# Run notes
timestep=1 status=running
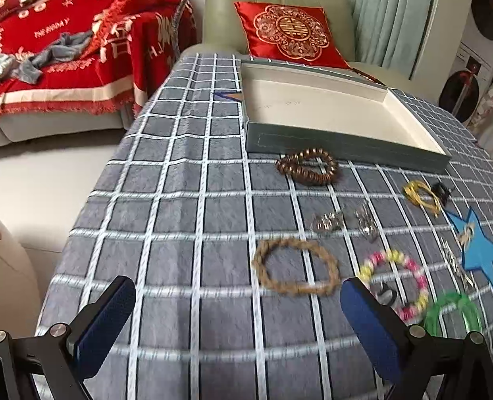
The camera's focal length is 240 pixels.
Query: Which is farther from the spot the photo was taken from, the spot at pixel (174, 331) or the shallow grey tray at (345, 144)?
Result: shallow grey tray at (345, 144)
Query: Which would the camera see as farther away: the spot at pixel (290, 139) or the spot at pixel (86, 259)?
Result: spot at pixel (290, 139)
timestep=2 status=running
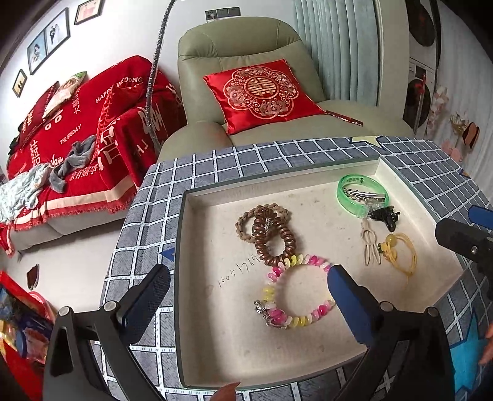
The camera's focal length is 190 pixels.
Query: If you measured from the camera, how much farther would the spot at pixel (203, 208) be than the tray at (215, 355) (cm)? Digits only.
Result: 11.7
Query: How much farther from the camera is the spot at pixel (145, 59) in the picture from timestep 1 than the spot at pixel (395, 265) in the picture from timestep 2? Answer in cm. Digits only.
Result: 55.9
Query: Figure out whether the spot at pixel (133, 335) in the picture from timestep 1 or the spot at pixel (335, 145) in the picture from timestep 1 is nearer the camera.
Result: spot at pixel (133, 335) in the picture from timestep 1
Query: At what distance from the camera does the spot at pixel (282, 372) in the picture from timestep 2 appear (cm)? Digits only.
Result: 10.8
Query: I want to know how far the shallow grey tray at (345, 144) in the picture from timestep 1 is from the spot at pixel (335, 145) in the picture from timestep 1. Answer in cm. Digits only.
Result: 1.2
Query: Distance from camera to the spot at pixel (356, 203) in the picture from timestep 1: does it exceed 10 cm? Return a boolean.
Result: True
